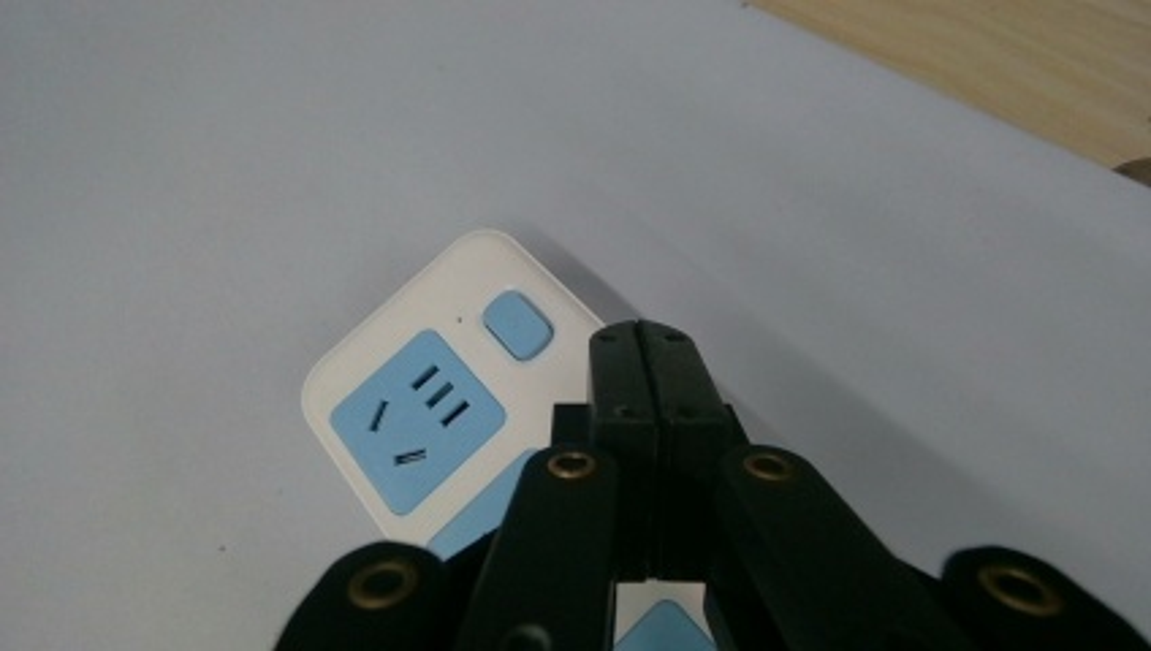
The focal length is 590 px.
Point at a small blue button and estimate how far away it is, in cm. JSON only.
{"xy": [519, 326], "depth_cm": 14.5}
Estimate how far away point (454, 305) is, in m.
0.151
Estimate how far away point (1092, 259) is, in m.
0.152
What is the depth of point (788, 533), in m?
0.059
